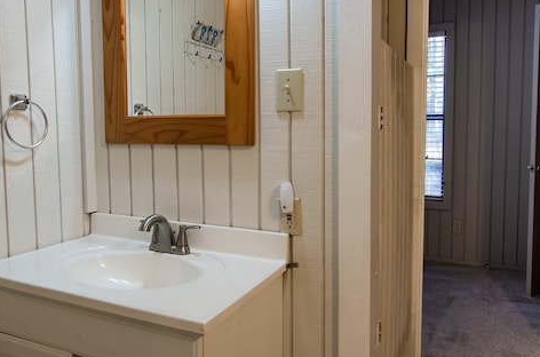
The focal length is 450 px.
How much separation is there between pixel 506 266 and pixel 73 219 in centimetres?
354

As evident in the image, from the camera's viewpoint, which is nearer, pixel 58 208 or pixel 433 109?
pixel 58 208

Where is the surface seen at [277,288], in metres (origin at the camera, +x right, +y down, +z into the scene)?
(0.02, 0.34, 1.39)

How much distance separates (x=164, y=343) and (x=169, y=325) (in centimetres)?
6

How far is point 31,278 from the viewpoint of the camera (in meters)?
1.25

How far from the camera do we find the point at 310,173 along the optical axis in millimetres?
1388

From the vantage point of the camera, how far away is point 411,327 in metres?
2.19

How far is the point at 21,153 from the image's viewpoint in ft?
4.80

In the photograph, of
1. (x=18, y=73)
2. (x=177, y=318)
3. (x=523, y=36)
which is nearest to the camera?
(x=177, y=318)

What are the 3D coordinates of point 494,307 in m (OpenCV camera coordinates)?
(1.47, 0.84, 3.06)

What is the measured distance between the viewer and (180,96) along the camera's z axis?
1.53 m

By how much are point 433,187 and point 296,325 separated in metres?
2.98

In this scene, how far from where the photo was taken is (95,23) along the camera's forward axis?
163 cm

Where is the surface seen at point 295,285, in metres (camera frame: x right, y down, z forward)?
(0.08, 0.34, 1.44)

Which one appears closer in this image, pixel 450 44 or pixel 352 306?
pixel 352 306

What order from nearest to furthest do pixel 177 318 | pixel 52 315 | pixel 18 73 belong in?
pixel 177 318
pixel 52 315
pixel 18 73

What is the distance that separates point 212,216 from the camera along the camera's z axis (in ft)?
5.02

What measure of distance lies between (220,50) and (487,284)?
9.80ft

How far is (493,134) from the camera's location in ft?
12.5

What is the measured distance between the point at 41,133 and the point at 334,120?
3.29 feet

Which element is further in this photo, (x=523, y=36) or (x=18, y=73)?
(x=523, y=36)

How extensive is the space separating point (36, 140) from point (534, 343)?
2661 millimetres

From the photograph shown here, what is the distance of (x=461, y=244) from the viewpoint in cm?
400
